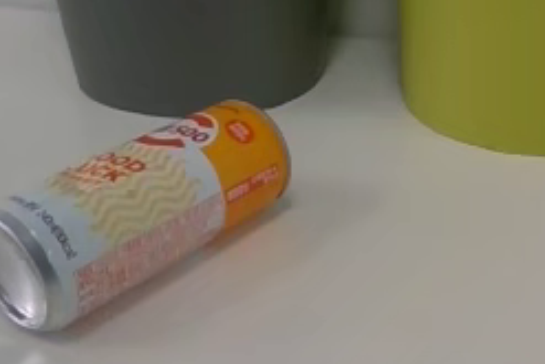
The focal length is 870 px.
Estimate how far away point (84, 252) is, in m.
0.314
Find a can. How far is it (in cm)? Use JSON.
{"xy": [65, 248], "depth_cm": 30.9}
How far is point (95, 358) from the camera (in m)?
0.323
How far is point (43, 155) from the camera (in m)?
0.460
